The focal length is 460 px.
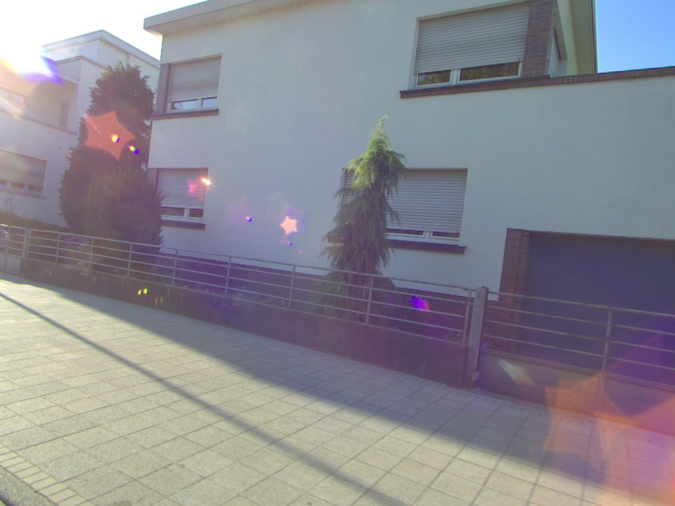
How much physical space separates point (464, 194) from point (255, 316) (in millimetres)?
4706

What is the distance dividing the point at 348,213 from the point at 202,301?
3.04 metres

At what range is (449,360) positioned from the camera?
5780mm

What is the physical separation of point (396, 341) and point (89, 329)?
14.8ft

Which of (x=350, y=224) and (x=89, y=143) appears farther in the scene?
(x=89, y=143)

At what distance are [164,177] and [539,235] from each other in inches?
418

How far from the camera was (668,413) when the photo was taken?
489 cm

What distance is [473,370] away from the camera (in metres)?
5.73

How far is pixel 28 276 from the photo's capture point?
11308 millimetres

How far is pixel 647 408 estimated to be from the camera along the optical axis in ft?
16.3

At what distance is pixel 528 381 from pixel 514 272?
3.14 meters

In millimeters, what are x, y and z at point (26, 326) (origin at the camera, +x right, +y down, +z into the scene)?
(-4449, 1015, 6435)

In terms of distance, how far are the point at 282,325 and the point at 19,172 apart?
64.9 ft

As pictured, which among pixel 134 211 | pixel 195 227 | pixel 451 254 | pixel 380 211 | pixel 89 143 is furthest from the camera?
pixel 89 143

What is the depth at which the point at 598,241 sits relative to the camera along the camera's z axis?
26.1ft

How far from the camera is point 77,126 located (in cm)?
2272

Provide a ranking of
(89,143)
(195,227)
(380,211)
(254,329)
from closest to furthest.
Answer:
(254,329) → (380,211) → (195,227) → (89,143)

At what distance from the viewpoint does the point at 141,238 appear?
11.0m

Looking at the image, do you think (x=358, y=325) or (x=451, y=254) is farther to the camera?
(x=451, y=254)

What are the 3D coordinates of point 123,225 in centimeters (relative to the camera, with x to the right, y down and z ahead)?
(-505, -63, 1074)

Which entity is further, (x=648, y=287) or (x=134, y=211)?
(x=134, y=211)

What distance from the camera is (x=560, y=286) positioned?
8.21 m

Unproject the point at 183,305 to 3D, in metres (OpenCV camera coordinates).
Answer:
(-2.86, 0.94, 8.41)
